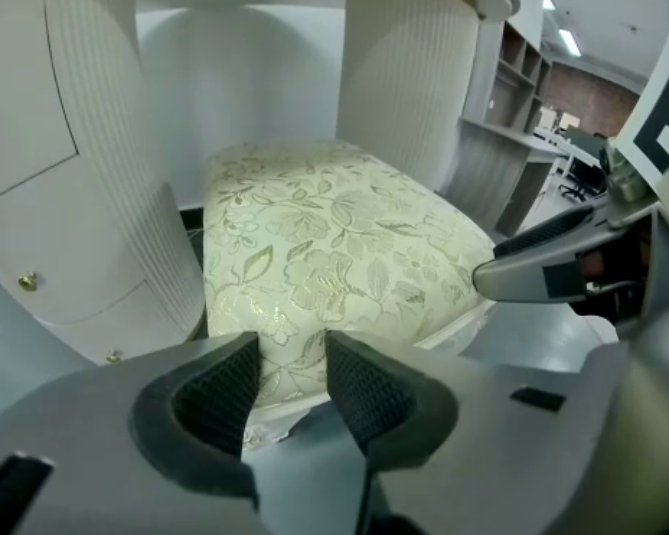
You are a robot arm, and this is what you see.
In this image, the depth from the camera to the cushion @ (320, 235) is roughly fifteen centimetres.
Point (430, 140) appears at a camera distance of thirty-eight centimetres.
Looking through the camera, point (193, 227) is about seventy centimetres away.
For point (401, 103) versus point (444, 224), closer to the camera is point (444, 224).
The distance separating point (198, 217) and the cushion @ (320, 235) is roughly seventy-four centimetres.
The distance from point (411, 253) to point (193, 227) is eighty centimetres.
